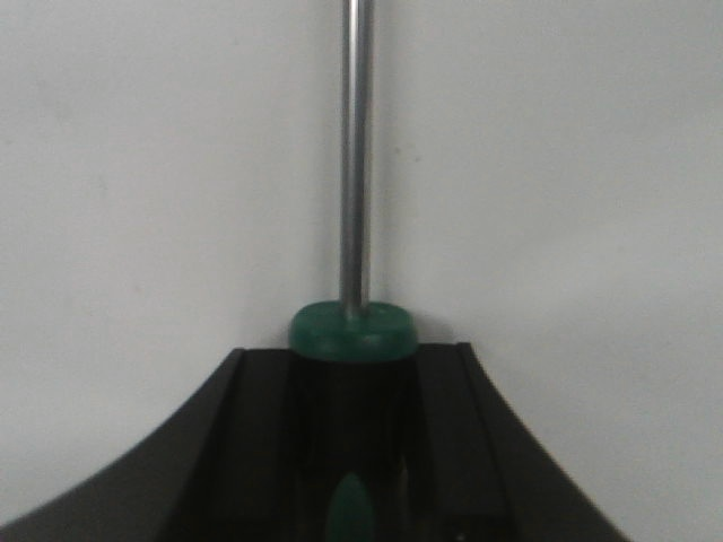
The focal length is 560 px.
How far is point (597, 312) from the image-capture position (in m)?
0.127

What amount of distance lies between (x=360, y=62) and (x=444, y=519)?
0.075 metres

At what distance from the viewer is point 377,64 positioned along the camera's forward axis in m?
0.111

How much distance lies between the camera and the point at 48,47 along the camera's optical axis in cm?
11.5

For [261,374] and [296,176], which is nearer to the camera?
[261,374]

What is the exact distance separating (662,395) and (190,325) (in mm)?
110

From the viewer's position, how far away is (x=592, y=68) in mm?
117

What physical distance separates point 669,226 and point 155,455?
0.368 feet

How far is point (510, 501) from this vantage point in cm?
6.7

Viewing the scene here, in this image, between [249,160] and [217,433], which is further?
[249,160]

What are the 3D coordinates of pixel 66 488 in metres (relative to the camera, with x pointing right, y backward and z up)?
(-0.068, -0.134, -0.058)

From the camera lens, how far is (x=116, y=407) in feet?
0.429

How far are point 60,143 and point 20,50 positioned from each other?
0.065 feet

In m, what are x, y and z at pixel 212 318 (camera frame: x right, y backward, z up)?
(-0.032, -0.127, -0.017)

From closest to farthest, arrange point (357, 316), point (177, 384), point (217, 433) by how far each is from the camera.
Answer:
1. point (217, 433)
2. point (357, 316)
3. point (177, 384)

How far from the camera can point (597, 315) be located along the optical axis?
127 mm

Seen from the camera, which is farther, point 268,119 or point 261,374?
point 268,119

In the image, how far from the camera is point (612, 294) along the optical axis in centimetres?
12.6

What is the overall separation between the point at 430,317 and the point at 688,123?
2.68 inches

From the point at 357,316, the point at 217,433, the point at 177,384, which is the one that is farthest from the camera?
the point at 177,384

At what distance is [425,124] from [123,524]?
0.089 m

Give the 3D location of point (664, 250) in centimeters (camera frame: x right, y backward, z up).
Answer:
(6.9, -12.4, -0.1)

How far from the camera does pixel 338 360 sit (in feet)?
0.321
